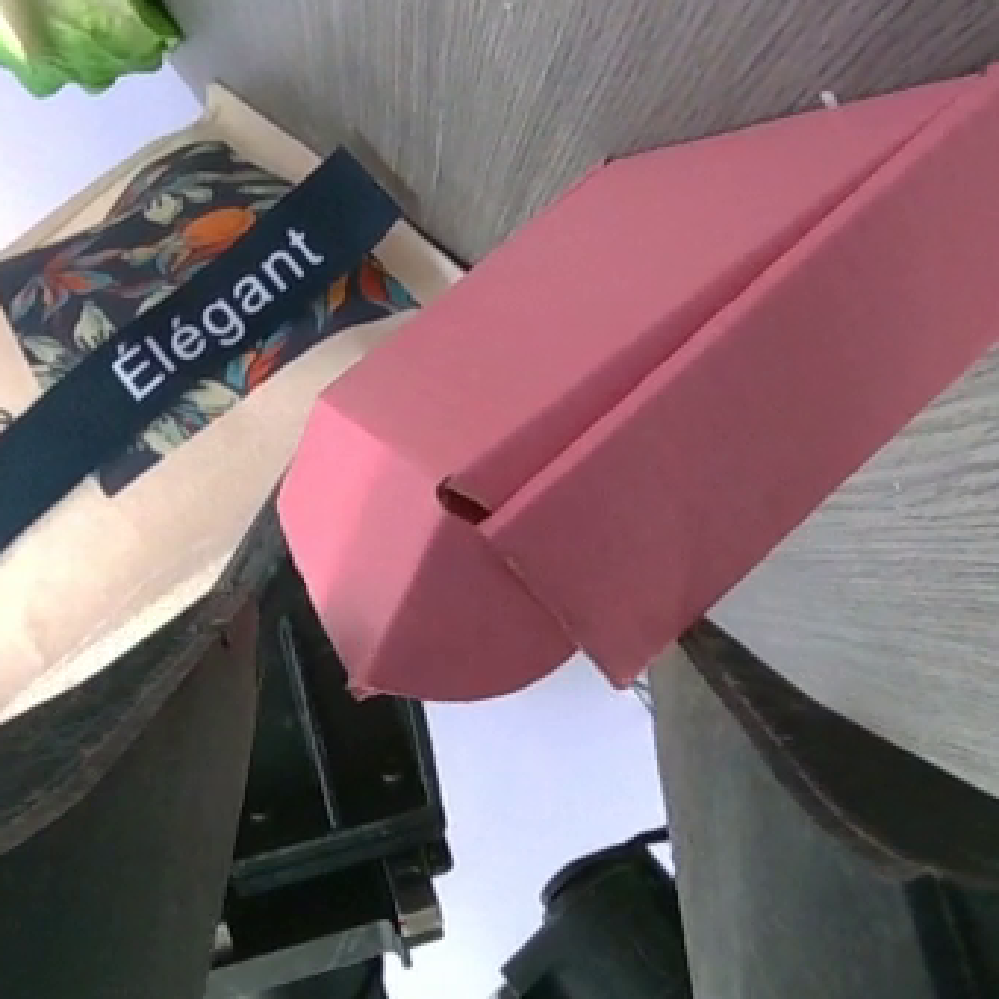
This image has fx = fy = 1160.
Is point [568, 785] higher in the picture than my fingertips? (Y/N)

N.

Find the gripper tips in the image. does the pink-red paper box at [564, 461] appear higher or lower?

Higher.

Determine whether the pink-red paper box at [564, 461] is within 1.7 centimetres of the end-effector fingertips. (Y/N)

N.

